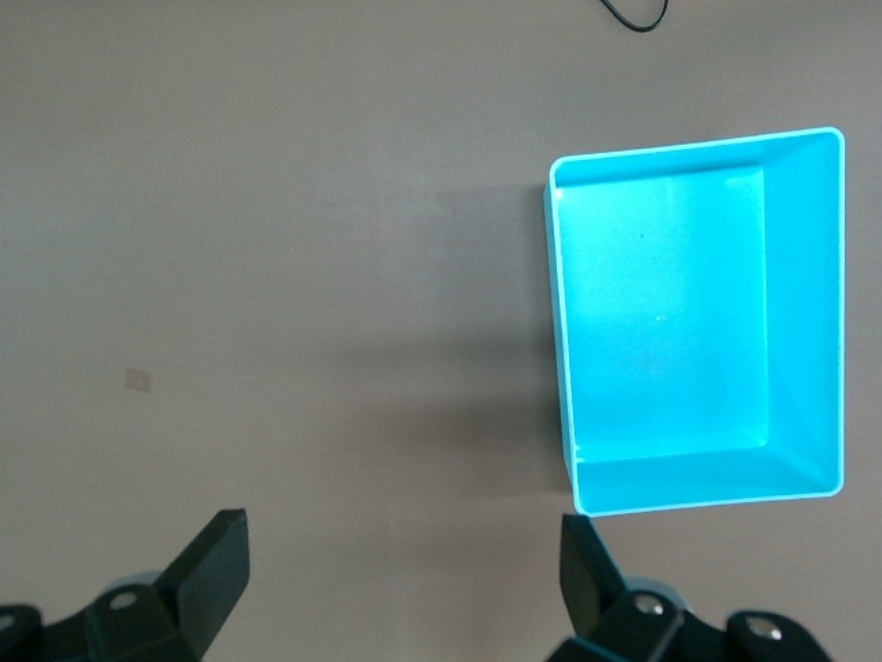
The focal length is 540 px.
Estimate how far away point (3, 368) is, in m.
0.587
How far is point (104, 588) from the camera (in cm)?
61.6
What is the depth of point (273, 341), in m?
0.572
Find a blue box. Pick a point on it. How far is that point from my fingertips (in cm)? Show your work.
Where the fingertips would meet: at (409, 527), depth ~ 16.4 cm
Blue box: at (696, 255), depth ~ 54.6 cm
Ahead = object depth - fingertip depth = 54.6 - 16.4 = 38.2 cm
Right of the fingertips ~ 27.0 cm
Down from the fingertips ~ -13.9 cm
Distance = sqrt(ahead**2 + right**2 + down**2) = sqrt(38.2**2 + 27.0**2 + (-13.9)**2) = 48.8 cm
